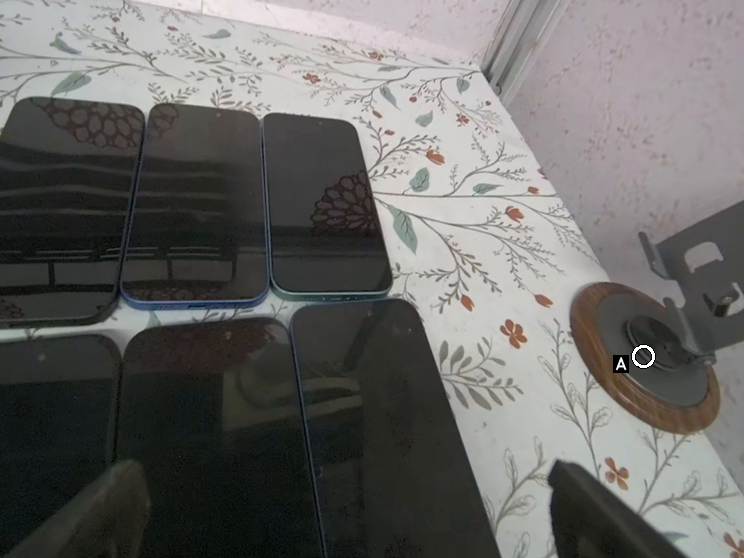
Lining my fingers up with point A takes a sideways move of 18 cm right.
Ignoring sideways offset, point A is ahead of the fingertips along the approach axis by 13 cm.
